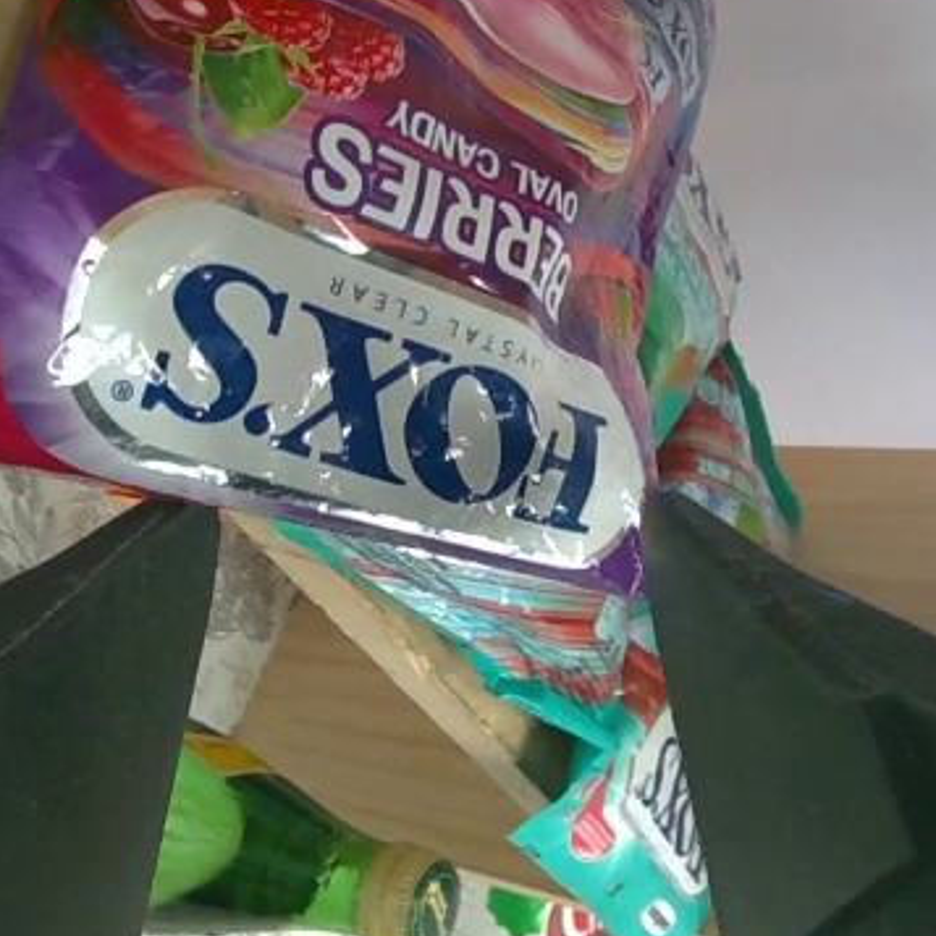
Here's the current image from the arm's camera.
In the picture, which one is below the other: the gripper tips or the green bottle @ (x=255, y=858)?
the green bottle @ (x=255, y=858)
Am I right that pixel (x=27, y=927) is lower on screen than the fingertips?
yes
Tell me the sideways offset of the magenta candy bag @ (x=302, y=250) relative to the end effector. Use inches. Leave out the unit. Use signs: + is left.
+0.6
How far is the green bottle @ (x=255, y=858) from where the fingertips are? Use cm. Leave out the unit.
18.8
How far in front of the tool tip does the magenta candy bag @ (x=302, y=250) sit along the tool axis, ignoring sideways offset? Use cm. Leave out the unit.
1.9
